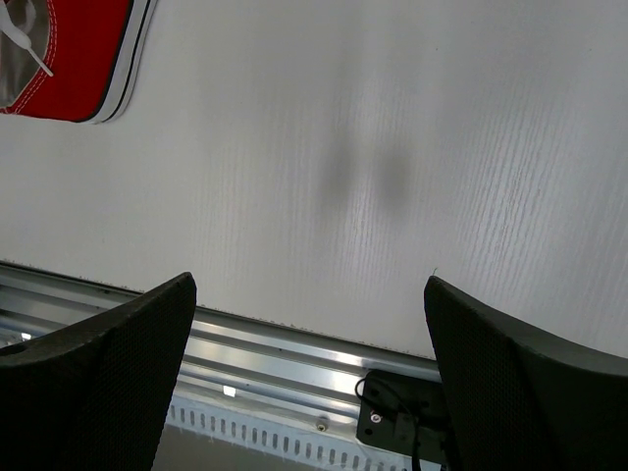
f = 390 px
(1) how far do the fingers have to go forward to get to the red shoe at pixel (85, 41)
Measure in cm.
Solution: Close to 18.0 cm.
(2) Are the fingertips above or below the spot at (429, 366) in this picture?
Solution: The fingertips appear above the spot at (429, 366) in the picture.
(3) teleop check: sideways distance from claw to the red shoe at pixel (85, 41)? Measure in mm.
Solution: Roughly 152 mm to the left.
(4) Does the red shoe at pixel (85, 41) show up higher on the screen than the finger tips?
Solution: Yes.
